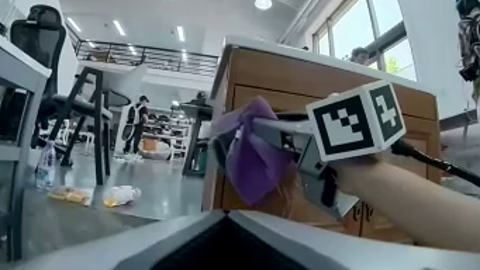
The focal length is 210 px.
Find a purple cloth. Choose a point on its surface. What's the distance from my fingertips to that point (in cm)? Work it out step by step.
Where the fingertips would meet: pixel (241, 204), depth ≈ 11.0 cm
Purple cloth: pixel (256, 166), depth ≈ 33.1 cm
Ahead = object depth - fingertip depth = 33.1 - 11.0 = 22.1 cm
Right of the fingertips ≈ 4.0 cm
Down from the fingertips ≈ 4.3 cm
Distance = √(ahead² + right² + down²) = √(22.1² + 4.0² + 4.3²) = 22.9 cm
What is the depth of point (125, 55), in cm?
718.3
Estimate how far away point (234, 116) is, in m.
0.340
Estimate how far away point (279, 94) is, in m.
0.383
